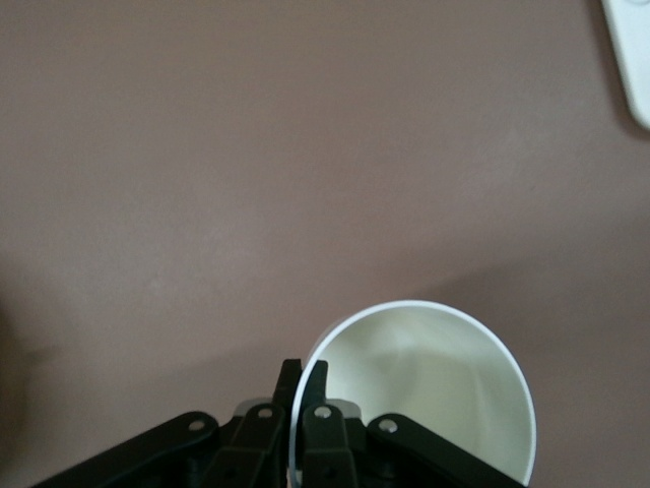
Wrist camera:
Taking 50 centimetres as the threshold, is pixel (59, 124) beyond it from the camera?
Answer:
nope
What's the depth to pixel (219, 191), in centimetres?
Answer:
About 34.8 centimetres.
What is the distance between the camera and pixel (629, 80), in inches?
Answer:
I'd say 13.3 inches.
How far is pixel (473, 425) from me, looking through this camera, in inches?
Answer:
I'd say 6.8 inches.
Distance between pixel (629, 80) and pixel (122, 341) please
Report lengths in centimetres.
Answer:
Around 49.7 centimetres.
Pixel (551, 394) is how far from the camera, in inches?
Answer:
13.3 inches or so.
